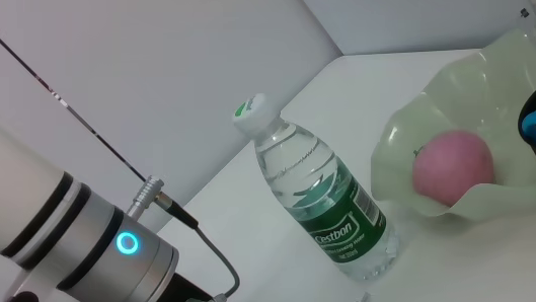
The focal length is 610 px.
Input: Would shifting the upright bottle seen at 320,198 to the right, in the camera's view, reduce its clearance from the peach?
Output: yes
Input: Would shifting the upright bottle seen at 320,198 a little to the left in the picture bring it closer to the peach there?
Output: no
